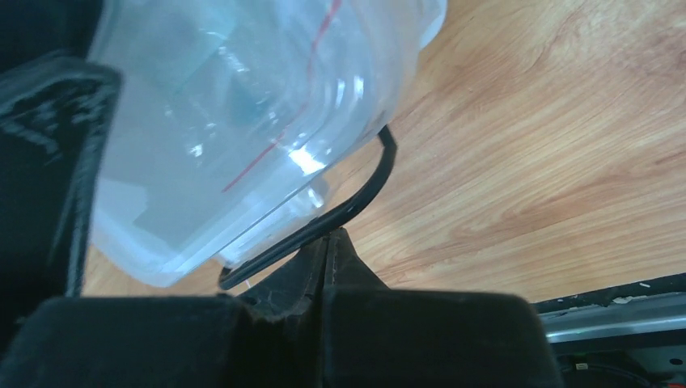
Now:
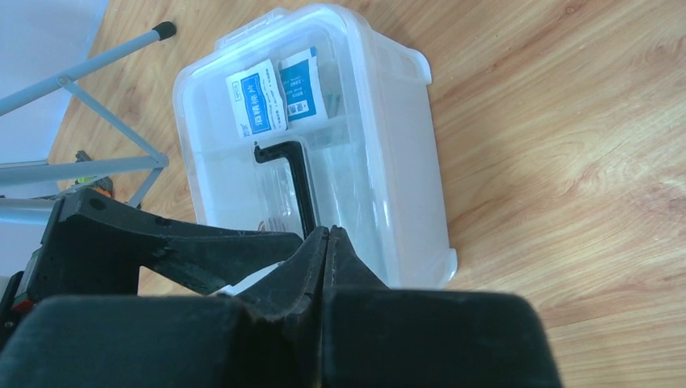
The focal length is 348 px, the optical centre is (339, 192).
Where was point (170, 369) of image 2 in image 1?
on the gripper
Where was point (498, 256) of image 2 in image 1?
[449, 165]
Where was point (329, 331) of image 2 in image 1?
on the gripper
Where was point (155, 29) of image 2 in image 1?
out of view
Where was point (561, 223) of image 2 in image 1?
[527, 110]
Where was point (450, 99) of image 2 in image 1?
out of view
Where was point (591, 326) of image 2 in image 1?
[563, 229]
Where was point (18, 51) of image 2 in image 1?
out of view
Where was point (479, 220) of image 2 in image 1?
[419, 122]
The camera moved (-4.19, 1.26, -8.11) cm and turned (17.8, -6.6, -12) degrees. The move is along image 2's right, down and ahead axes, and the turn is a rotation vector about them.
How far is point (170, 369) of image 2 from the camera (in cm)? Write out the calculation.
Same point in image 1: it moves with the camera, so can't triangulate
Depth ~ 3.0 cm
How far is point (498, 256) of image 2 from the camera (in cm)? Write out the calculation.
Same point in image 1: (449, 165)
Lens distortion: small
With the camera's turn undone = (449, 165) rotated by (-17.8, 6.6, 12) degrees = (492, 306)
Shift in y = 306 - 256 = 50 px
Pixels from centre = 306 - 192 = 114 px
Depth = (focal length * move down - pixels from centre * move ahead) / shift = (348 * 1.26 - 114 * (-8.11)) / 50 = (438.48 - (-924.54)) / 50 = 1363.02 / 50 = 27.3 cm
